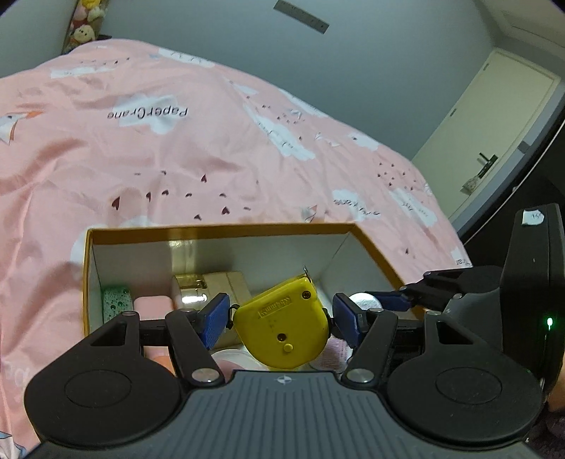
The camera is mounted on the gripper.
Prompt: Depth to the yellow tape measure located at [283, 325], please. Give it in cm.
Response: 13.7 centimeters

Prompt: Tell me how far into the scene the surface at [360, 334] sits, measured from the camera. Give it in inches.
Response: 3.9 inches

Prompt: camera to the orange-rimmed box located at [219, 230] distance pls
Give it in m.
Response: 0.236 meters

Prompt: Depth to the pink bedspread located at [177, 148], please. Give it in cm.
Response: 42.6 centimeters

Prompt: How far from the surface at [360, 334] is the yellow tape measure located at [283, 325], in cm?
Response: 5.0 centimeters

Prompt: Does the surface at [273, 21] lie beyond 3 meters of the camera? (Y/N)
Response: N

